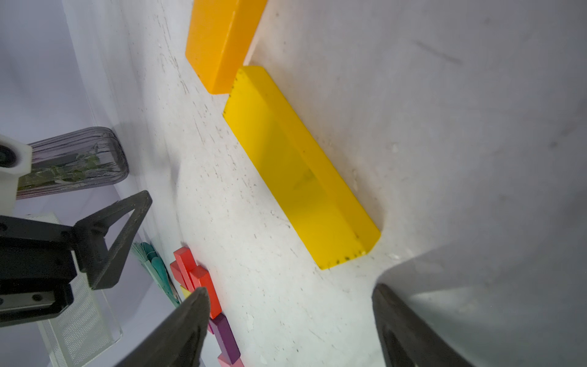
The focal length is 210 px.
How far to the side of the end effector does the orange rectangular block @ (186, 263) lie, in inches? 5.7 inches left
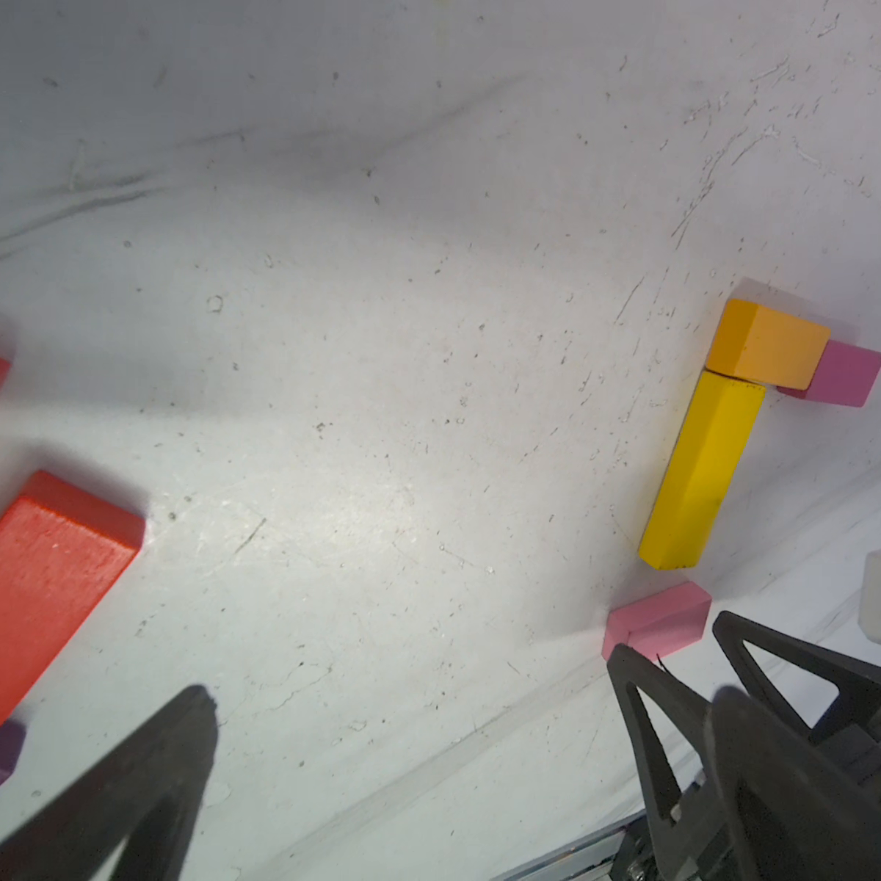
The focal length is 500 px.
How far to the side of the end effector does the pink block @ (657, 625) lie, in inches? 3.9 inches right
